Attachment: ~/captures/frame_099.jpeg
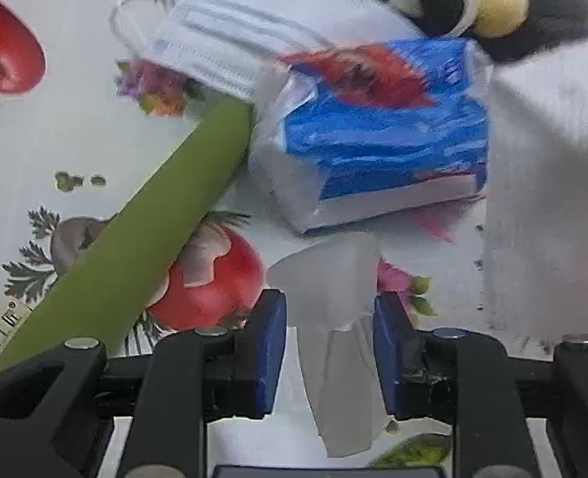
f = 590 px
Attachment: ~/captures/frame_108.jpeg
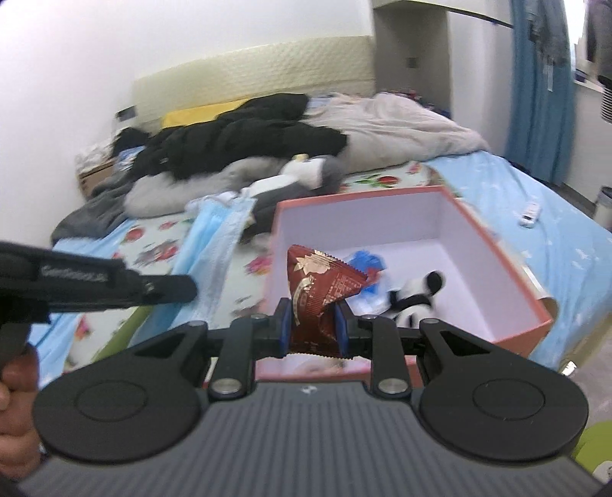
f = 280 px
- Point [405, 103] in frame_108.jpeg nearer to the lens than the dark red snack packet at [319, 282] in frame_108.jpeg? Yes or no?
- no
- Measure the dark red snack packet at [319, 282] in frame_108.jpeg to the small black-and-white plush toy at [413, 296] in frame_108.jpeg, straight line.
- about 270 mm
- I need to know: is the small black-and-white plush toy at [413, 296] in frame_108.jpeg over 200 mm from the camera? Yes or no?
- yes
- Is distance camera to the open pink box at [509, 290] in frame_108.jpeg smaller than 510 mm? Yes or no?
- yes
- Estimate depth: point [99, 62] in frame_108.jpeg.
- about 1412 mm
